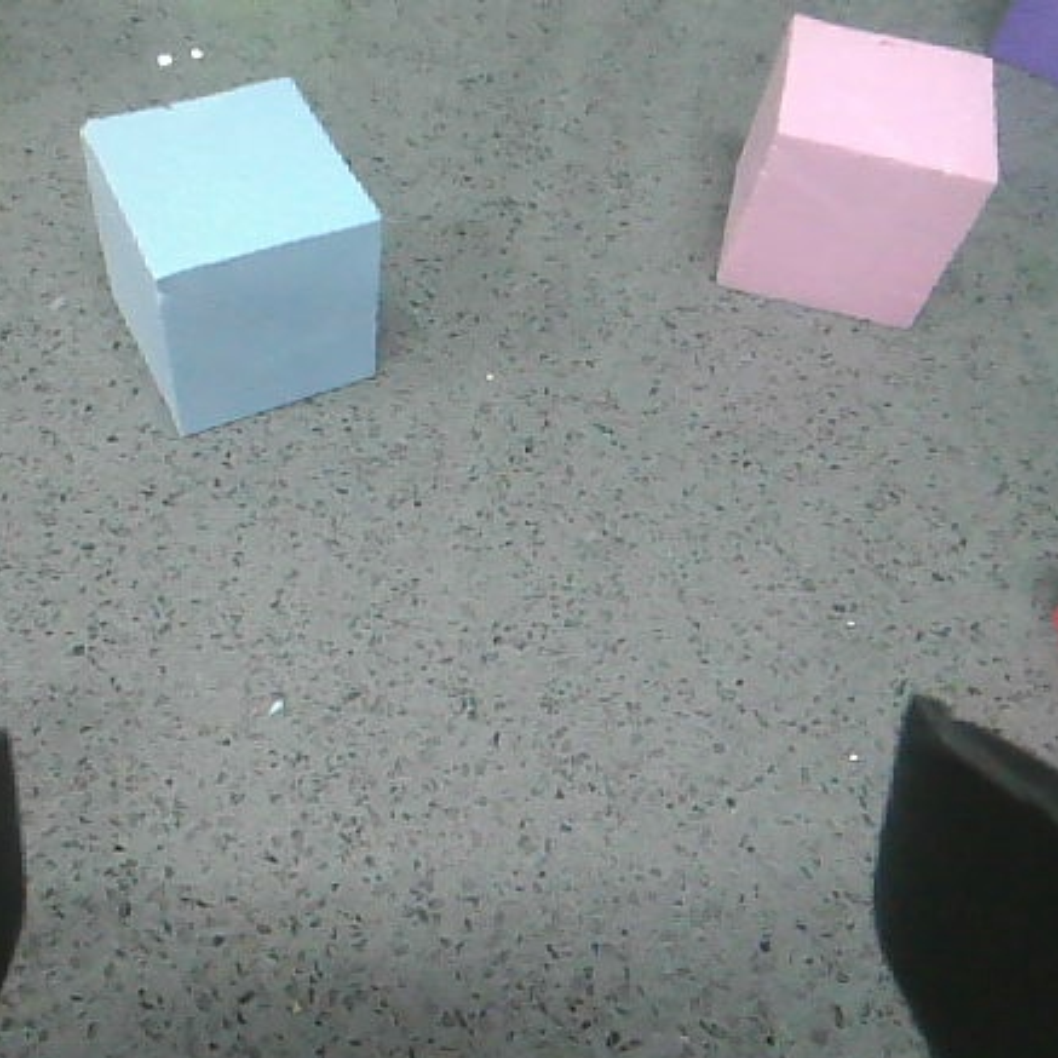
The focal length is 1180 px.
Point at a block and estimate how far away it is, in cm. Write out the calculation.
Position in the image: (240, 231)
Opposite edges: (211, 98), (278, 406)
Span in pixels = √((278 − 211)² + (406 − 98)²) = 315 px
Actual span ≈ 8.2 cm
Distance from the camera = focal length × actual span / span in pixels = 1180 × 8.2 / 315 = 30.7 cm
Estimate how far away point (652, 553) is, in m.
0.321
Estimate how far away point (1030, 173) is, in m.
0.427
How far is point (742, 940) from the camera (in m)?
0.265
